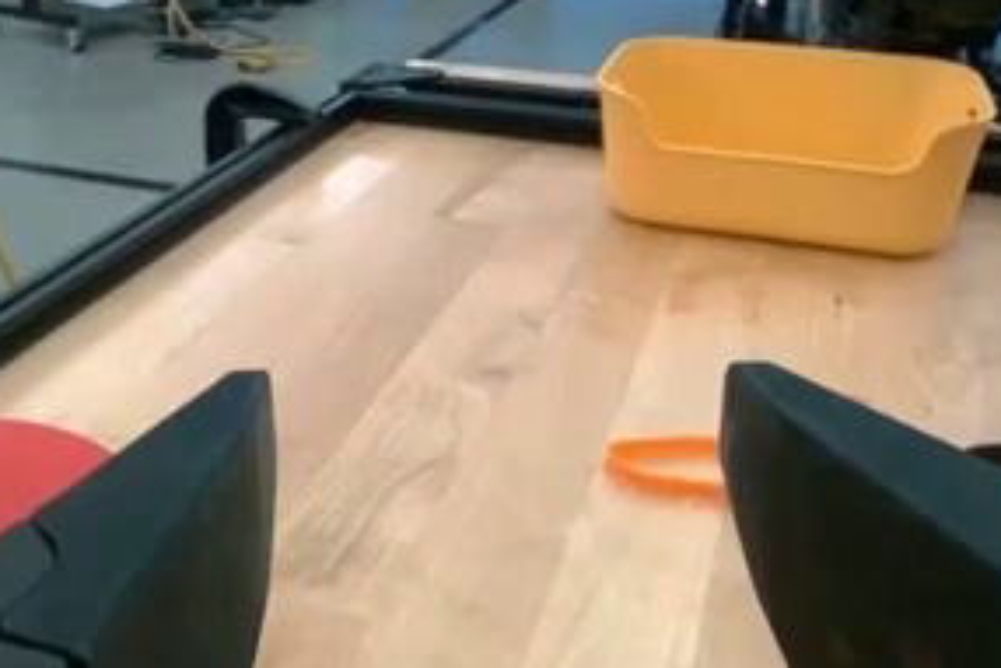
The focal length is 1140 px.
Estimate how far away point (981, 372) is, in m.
0.48
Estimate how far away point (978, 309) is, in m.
0.54
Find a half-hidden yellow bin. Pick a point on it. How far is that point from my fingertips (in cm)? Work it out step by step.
Where the fingertips would meet: pixel (492, 402), depth ≈ 11.0 cm
Half-hidden yellow bin: pixel (824, 180), depth ≈ 58.0 cm
Ahead = object depth - fingertip depth = 58.0 - 11.0 = 47.0 cm
Right of the fingertips ≈ 21.4 cm
Down from the fingertips ≈ -3.1 cm
Distance = sqrt(ahead^2 + right^2 + down^2) = sqrt(47.0^2 + 21.4^2 + (-3.1)^2) = 51.7 cm
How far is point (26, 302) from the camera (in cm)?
50.4
